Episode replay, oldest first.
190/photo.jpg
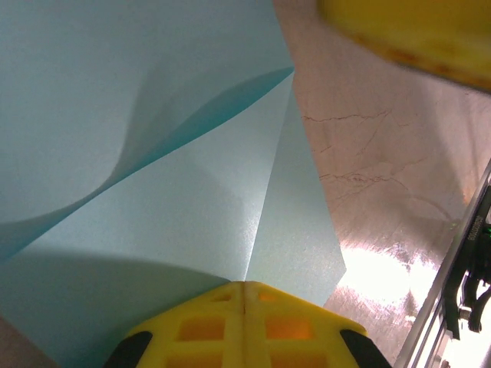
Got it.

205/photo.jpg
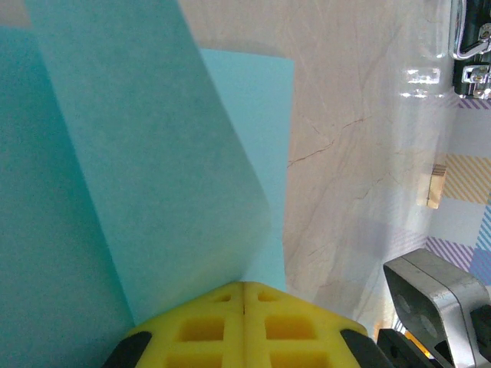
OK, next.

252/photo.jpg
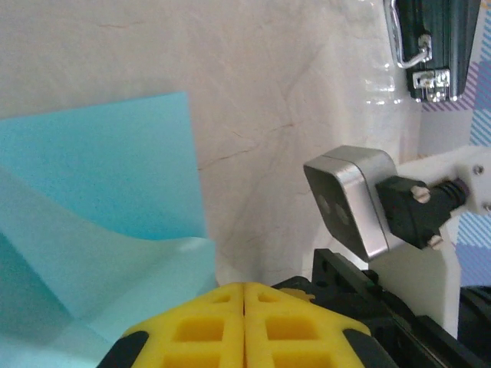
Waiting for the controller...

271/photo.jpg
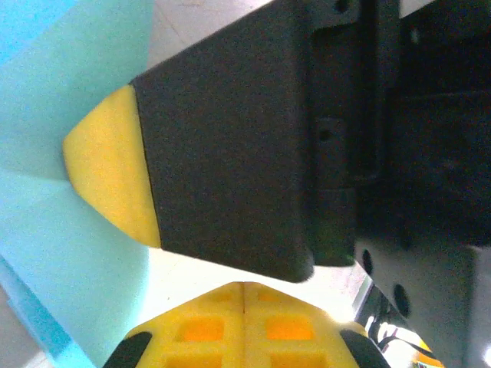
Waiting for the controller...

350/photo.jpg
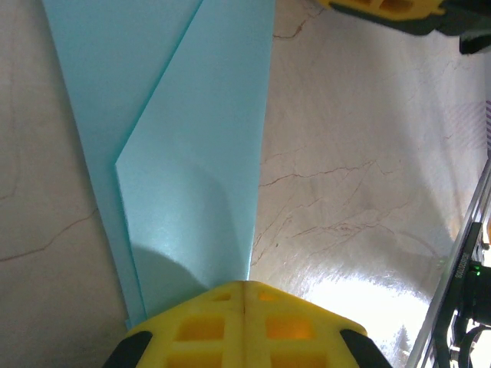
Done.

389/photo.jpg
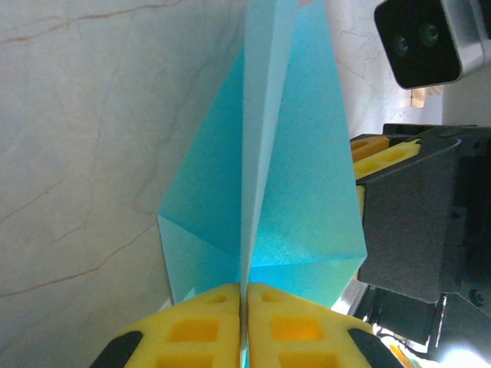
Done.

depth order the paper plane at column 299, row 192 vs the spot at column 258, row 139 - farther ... The paper plane at column 299, row 192
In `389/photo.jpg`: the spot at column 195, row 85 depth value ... 9 cm
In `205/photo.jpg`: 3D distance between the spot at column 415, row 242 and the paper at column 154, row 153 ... 47 cm
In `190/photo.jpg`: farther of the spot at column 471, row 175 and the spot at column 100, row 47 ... The spot at column 471, row 175
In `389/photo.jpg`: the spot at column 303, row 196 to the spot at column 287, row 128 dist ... 2 cm
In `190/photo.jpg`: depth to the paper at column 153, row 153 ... 7 cm
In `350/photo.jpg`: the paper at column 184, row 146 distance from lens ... 8 cm
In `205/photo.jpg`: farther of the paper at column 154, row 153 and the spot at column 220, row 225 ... The spot at column 220, row 225
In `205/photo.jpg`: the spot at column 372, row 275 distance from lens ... 26 cm
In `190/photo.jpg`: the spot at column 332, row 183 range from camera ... 13 cm
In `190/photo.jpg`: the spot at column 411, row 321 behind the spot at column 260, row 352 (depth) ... 16 cm
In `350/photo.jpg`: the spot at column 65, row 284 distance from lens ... 6 cm
